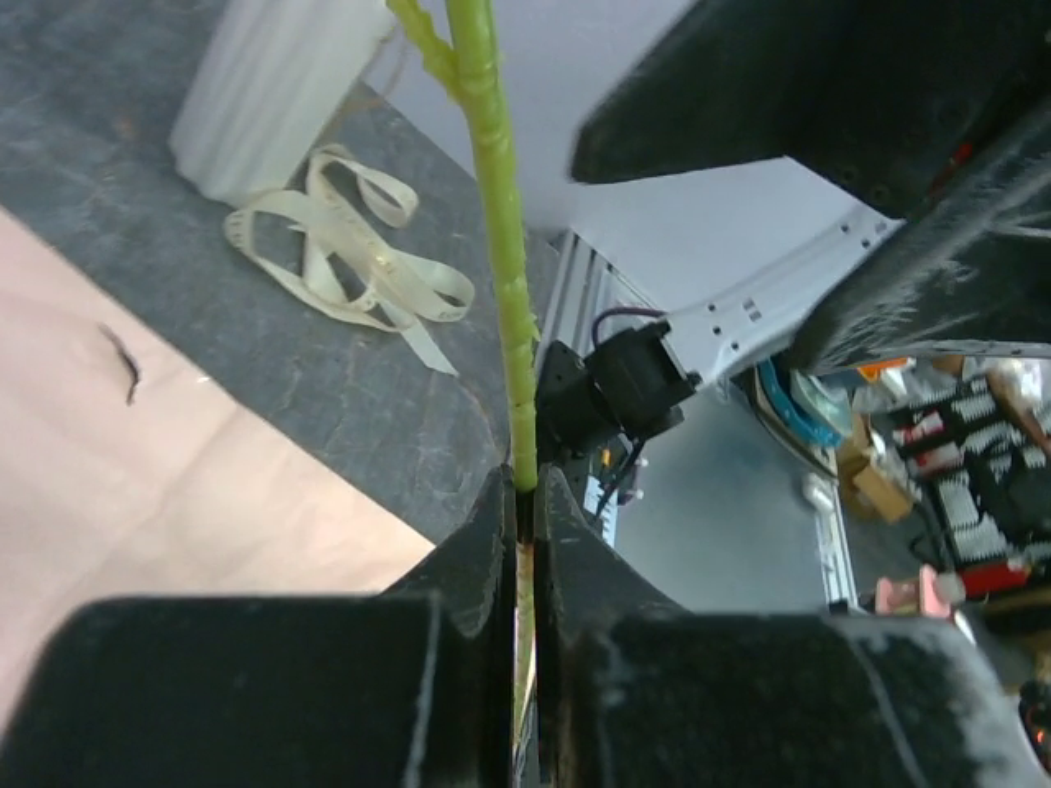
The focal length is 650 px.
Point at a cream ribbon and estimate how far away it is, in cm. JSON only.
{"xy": [411, 288], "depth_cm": 55.4}
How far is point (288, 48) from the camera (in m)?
0.38
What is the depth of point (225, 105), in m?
0.41
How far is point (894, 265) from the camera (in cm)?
9.4
